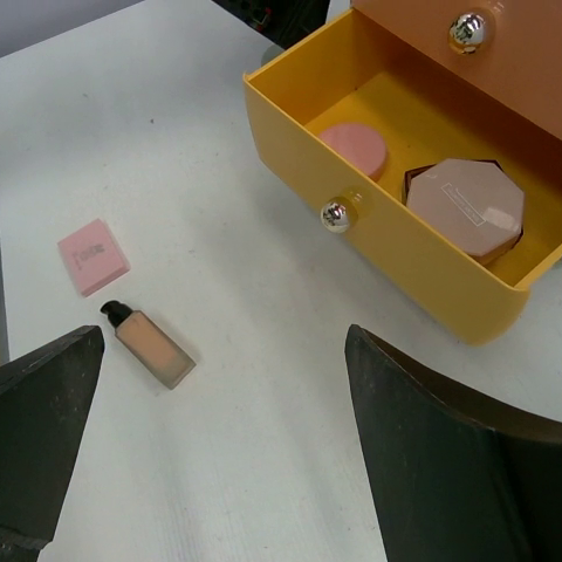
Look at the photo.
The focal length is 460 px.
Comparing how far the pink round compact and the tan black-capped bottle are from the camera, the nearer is the pink round compact.
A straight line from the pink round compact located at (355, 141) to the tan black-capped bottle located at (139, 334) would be 235 mm long.
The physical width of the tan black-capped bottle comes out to 30 mm.
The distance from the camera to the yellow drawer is 363 mm.
